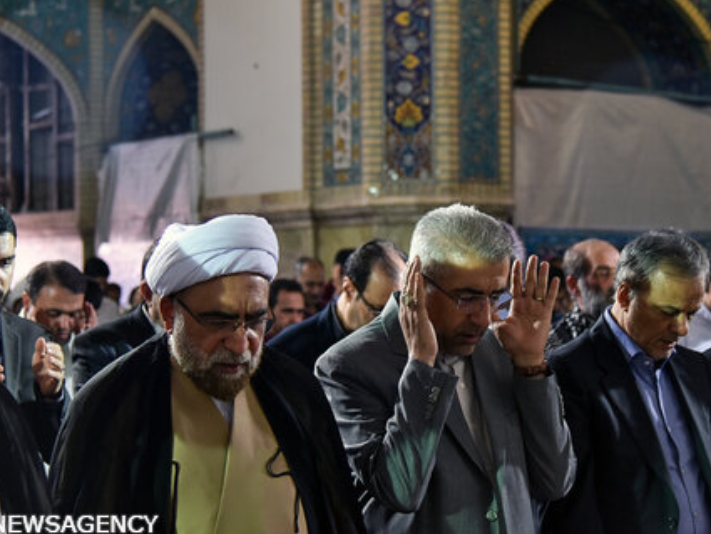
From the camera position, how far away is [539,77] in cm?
1135

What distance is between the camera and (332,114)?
11257 mm

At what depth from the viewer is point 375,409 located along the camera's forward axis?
326 cm

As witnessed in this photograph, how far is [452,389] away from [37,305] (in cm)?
210

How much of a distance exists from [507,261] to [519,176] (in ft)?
26.4

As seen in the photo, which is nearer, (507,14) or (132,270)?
(507,14)

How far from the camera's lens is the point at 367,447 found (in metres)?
3.16

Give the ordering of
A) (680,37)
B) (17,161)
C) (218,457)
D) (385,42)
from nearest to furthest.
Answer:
(218,457) < (385,42) < (680,37) < (17,161)

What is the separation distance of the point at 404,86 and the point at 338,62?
26.0 inches

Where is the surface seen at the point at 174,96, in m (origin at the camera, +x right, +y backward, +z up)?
(-1.75, -13.86, 1.66)

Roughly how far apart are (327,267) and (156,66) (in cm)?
371

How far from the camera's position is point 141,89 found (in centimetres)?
1427

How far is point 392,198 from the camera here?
10.7m

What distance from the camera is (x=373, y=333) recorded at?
337 cm

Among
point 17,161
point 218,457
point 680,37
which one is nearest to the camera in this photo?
point 218,457

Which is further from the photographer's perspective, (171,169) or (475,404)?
(171,169)

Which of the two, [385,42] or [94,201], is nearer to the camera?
[385,42]

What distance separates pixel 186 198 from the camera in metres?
12.8

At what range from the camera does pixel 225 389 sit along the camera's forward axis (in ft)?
9.44

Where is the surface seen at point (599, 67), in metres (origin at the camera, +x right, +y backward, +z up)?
(2.25, -13.16, 1.84)

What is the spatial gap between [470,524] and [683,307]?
927mm

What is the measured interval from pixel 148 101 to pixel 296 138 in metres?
3.11

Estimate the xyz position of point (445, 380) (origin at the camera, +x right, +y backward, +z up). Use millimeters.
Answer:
(197, -3112, -248)
